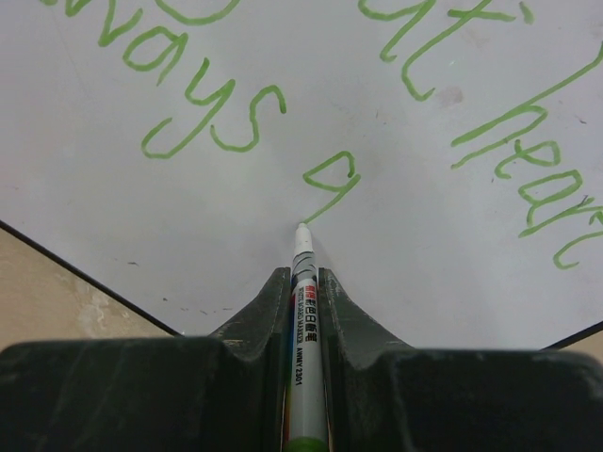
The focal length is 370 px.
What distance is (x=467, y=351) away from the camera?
0.110ft

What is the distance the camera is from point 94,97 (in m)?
0.159

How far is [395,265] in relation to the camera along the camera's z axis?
0.183m

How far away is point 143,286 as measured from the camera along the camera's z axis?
204 mm

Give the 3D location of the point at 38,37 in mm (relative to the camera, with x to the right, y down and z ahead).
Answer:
(-112, -80, 151)

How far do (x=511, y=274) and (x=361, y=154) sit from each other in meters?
0.096

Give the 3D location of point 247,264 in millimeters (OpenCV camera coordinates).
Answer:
(-32, 17, 190)

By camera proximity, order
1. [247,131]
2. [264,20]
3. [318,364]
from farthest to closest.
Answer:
[247,131]
[264,20]
[318,364]

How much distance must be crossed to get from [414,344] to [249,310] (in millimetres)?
135

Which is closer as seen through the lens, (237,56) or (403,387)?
(403,387)

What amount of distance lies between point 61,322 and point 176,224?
167 millimetres

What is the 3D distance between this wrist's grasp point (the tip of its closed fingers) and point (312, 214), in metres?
0.036

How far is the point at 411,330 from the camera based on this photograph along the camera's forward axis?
0.655 feet

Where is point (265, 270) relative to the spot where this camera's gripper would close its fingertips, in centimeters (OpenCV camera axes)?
(-2.1, 0.2, 4.2)

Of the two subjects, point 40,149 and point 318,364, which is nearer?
point 318,364

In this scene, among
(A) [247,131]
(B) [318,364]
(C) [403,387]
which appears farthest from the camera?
(A) [247,131]

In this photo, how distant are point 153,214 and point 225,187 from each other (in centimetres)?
4.1

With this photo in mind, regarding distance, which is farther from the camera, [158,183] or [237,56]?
[158,183]

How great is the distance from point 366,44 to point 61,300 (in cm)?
27.7

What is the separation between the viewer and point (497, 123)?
0.484ft

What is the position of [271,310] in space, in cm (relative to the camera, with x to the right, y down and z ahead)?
(-1.0, 2.1, 9.8)

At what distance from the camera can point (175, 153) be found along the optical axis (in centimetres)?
16.7

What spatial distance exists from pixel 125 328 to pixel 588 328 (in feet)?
0.993

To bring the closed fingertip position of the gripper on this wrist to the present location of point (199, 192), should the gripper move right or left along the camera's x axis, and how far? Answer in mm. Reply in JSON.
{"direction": "left", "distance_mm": 50}

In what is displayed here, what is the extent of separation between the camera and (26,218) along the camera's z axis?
19.1 centimetres

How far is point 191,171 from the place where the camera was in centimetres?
17.1

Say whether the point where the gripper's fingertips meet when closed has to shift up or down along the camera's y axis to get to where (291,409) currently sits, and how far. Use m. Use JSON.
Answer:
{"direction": "down", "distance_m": 0.024}
